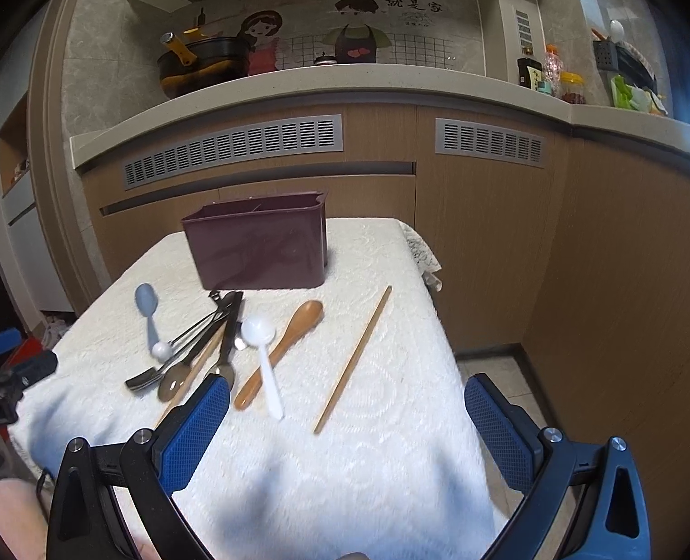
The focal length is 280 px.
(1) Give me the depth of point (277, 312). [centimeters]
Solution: The camera is 31.2 cm from point (277, 312).
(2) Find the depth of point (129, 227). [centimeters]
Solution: That's 61.4 cm.
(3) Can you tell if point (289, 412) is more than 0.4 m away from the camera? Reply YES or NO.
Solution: NO
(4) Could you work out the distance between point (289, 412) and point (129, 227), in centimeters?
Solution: The distance is about 75.5 cm.
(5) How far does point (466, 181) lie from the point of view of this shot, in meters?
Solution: Estimated at 0.552 m.
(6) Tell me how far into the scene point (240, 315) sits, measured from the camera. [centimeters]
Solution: 31.0 cm, roughly.
